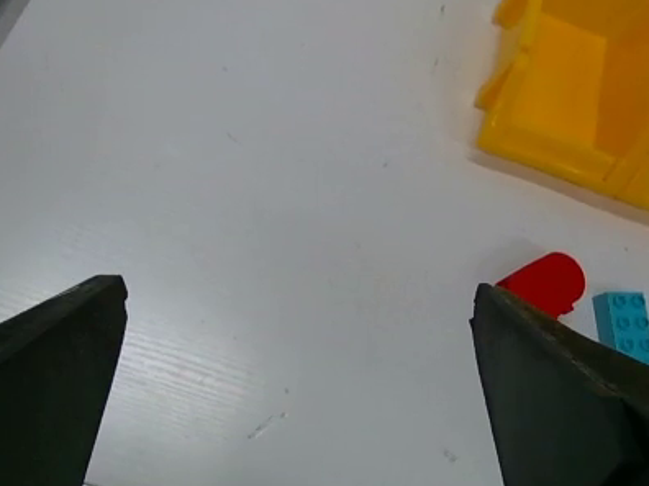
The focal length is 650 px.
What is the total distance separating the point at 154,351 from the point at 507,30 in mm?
383

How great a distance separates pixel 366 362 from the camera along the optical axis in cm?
43.7

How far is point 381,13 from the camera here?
52.6cm

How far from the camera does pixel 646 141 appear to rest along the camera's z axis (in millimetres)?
464

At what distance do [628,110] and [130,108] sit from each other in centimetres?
37.6

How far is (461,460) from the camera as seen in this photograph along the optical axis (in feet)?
1.416

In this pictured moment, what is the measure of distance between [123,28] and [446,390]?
35.0cm

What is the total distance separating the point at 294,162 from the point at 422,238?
0.109 meters

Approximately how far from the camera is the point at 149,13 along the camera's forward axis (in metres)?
0.480

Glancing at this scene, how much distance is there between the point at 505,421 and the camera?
123 millimetres

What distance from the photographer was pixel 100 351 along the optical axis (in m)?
0.136

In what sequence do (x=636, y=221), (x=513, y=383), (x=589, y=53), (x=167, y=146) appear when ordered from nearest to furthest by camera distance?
(x=513, y=383), (x=167, y=146), (x=636, y=221), (x=589, y=53)

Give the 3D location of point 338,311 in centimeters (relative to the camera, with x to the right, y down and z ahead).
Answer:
(0.9, 4.7, 44.3)

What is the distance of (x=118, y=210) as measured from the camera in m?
0.431

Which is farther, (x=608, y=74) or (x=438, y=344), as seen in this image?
(x=608, y=74)

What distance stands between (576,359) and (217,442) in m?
0.340

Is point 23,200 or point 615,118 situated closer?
point 23,200

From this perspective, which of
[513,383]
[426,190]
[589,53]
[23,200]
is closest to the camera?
[513,383]

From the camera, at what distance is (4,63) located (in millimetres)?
444

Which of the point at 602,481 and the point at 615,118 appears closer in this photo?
the point at 602,481

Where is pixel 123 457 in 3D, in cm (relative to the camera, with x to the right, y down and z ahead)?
(-12.1, 12.9, 38.8)

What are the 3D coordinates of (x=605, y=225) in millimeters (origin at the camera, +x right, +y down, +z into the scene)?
(224, -15, 512)

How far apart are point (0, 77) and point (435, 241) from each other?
0.328 metres
